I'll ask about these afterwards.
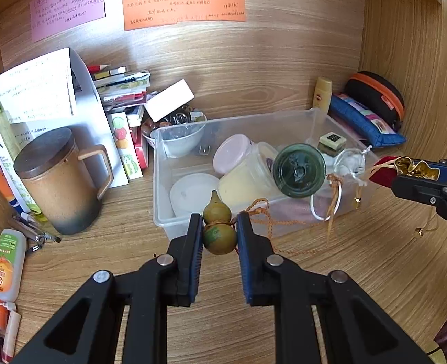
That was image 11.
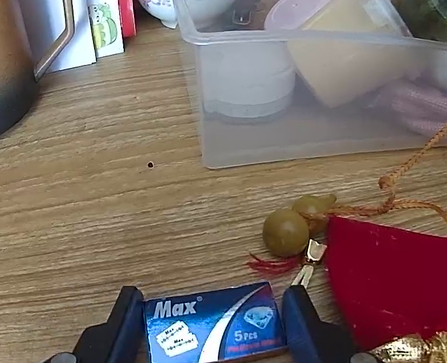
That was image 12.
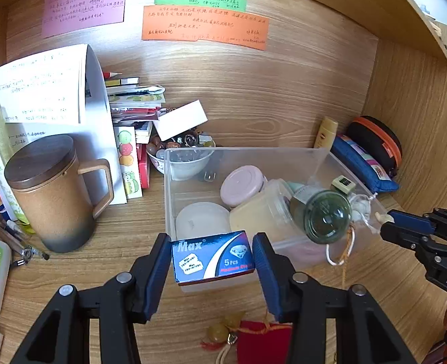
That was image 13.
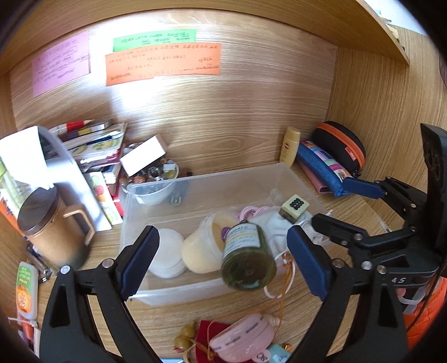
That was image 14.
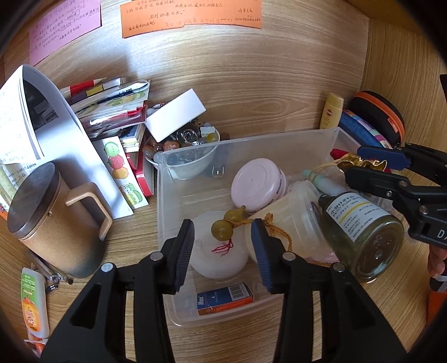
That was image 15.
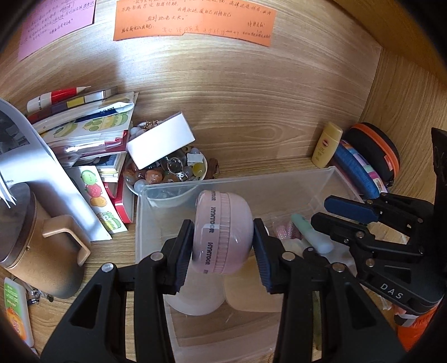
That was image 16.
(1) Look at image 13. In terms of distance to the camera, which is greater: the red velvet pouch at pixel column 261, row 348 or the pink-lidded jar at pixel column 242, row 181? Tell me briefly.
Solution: The more distant is the pink-lidded jar.
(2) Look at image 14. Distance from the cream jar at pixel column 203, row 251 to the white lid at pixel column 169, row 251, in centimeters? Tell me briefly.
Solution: About 6.0 centimetres apart.
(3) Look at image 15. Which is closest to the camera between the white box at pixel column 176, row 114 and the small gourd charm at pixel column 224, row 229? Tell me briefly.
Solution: The small gourd charm, by the look of it.
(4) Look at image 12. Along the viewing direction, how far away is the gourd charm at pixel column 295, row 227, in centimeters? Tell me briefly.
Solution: The camera is 13.4 centimetres from the gourd charm at pixel column 295, row 227.
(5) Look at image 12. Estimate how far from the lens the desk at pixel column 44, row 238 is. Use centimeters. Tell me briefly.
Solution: That's 14.3 centimetres.
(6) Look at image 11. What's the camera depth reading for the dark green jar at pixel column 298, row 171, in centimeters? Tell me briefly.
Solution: The camera is 14.8 centimetres from the dark green jar at pixel column 298, row 171.
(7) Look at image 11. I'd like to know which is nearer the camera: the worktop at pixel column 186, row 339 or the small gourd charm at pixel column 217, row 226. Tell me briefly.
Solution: The small gourd charm is nearer the lens.
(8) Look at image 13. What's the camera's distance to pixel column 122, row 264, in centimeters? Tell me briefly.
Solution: Somewhere near 19.3 centimetres.
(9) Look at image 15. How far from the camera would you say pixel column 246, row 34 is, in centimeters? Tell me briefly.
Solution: It's about 19.1 centimetres away.
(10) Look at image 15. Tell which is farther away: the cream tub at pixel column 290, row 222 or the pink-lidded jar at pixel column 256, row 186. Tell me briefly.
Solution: The pink-lidded jar is further away.
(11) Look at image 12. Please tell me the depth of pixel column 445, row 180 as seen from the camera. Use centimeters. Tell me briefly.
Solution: That's 18.0 centimetres.
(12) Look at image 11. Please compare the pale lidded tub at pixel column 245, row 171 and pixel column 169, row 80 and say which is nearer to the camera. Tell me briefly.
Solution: The pale lidded tub at pixel column 245, row 171 is closer.
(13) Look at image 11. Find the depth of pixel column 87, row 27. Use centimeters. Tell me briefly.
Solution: The depth is 21.8 centimetres.
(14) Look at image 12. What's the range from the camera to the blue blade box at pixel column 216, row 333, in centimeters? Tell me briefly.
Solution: Roughly 11.0 centimetres from the viewpoint.
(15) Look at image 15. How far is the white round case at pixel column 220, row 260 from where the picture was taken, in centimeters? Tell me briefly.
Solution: It's roughly 13.8 centimetres from the lens.
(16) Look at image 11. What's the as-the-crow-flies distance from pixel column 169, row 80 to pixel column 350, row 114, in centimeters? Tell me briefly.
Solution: Straight line: 35.4 centimetres.
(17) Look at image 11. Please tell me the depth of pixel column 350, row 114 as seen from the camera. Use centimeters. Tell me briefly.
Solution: Maybe 35.5 centimetres.
